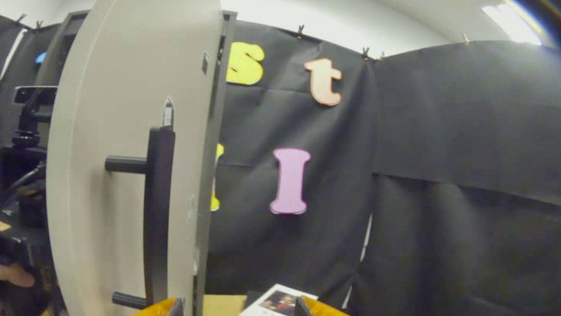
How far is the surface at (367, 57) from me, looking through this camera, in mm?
1314 mm.
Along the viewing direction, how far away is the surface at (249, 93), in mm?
1078 mm.
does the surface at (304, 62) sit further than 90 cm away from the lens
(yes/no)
Yes.
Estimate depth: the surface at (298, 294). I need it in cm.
65.1 cm.
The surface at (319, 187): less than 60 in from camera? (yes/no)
Yes.
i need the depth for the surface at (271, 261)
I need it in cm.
93.3 cm.
